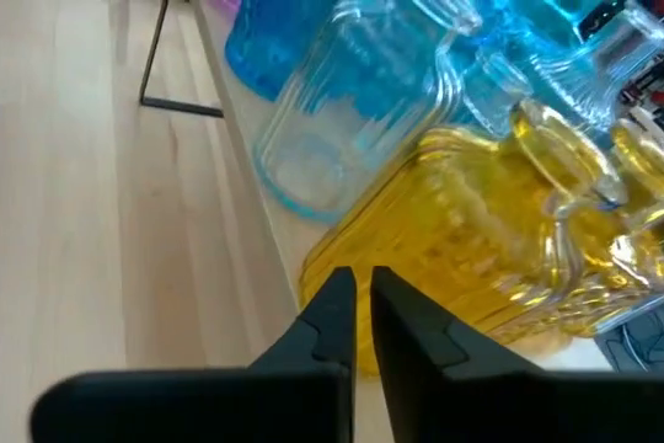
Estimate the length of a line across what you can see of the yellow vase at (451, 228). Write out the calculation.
Real size ≈ 5.6 cm
Edges: (390, 162), (527, 310)
Size in pixels = sqrt((527 - 390)^2 + (310 - 162)^2) = 202 px
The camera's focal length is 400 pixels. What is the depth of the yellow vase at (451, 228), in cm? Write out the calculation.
Depth = focal length * real size / size in pixels = 400 * 5.6 / 202 = 11.1 cm
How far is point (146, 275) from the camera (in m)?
0.277
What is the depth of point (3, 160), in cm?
27.2
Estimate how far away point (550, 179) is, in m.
0.098
